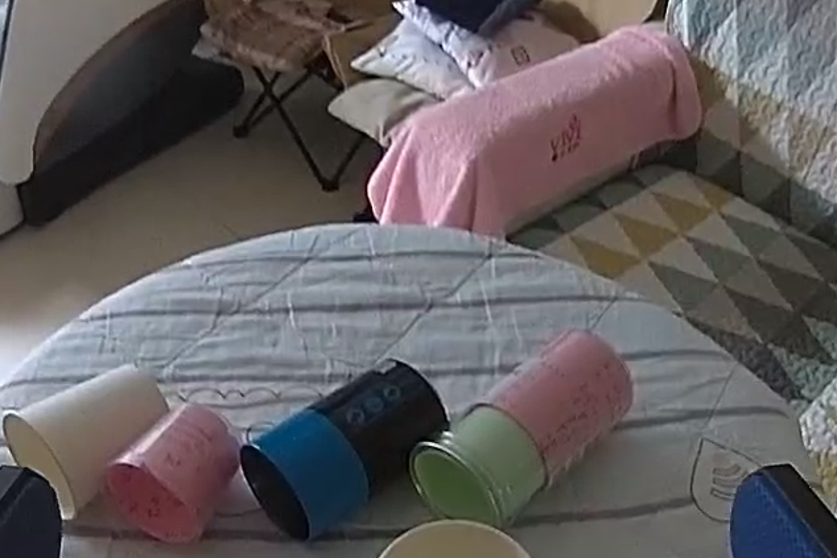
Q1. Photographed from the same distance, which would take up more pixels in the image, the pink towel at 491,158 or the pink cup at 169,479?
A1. the pink towel

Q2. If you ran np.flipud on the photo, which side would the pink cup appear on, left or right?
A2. left

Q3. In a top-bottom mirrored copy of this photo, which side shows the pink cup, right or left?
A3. left

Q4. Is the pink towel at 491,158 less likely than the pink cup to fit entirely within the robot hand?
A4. yes

